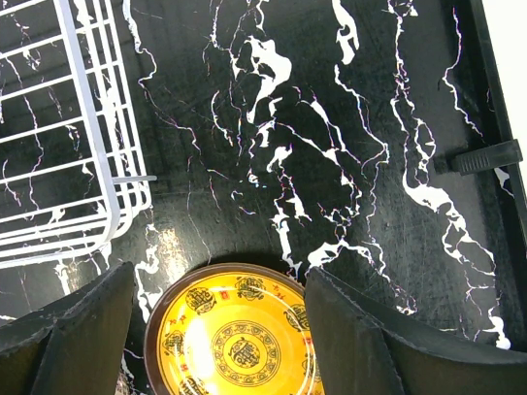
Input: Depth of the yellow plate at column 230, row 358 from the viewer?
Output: 11.7 in
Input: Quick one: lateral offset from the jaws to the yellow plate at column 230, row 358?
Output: 0.4 in right
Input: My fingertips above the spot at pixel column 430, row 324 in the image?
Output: yes
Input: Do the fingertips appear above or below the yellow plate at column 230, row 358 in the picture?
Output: above
